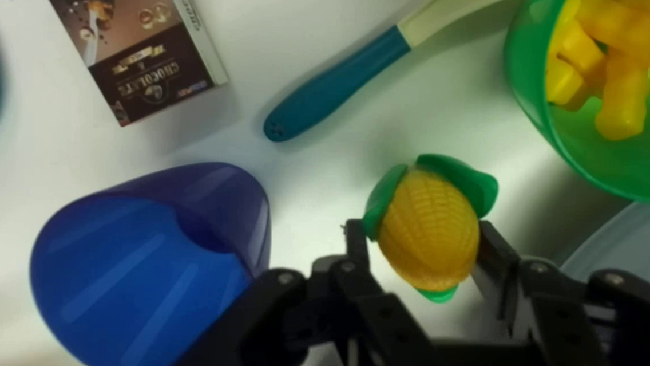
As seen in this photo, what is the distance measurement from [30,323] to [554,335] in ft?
0.92

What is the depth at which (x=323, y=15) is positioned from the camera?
0.592 ft

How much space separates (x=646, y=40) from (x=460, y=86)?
66mm

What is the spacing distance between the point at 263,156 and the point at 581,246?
145 mm

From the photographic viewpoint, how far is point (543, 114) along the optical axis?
0.11 meters

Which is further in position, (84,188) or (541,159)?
(84,188)

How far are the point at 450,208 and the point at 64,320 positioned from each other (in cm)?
14.2

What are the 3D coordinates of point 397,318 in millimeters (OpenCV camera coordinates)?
(17, 31, 94)

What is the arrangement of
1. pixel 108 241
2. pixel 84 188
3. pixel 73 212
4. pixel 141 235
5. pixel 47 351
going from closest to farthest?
pixel 73 212, pixel 108 241, pixel 141 235, pixel 84 188, pixel 47 351

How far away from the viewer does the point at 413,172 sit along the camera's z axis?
169mm

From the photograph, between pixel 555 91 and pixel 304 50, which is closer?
pixel 555 91

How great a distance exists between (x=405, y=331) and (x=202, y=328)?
12.5cm

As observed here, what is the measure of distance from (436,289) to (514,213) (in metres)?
0.08

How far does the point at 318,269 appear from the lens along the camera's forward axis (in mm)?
133

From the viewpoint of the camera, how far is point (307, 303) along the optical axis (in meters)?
0.12

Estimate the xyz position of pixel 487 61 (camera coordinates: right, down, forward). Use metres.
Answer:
(0.070, -0.053, 0.180)

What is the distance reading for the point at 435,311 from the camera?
22.4 centimetres

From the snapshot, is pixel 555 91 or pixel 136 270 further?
pixel 136 270

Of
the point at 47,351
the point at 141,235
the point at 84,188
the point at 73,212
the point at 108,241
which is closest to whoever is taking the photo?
the point at 73,212

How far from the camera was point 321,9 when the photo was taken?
18.0cm

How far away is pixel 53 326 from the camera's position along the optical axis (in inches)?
5.79

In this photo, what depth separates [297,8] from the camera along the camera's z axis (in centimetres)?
18.0

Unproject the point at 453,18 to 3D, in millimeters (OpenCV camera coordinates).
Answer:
(51, -66, 168)
